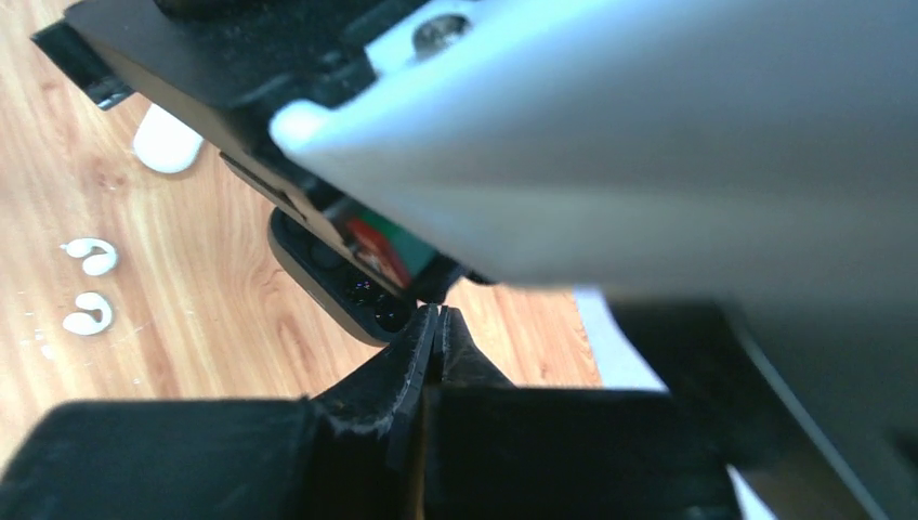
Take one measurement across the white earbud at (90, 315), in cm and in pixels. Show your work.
Actual size ≈ 2.8 cm
Endpoints: (80, 334), (101, 296)
Size in pixels = √((101 - 80)² + (334 - 296)²) = 43 px
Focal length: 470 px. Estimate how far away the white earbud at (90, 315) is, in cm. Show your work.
Distance from the camera = focal length × actual size / size in pixels = 470 × 2.8 / 43 = 30.6 cm
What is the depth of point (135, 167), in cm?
34.8
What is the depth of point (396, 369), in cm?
8.8
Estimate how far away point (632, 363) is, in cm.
55.2
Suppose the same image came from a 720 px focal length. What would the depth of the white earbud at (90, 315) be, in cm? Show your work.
Distance from the camera = focal length × actual size / size in pixels = 720 × 2.8 / 43 = 46.9 cm
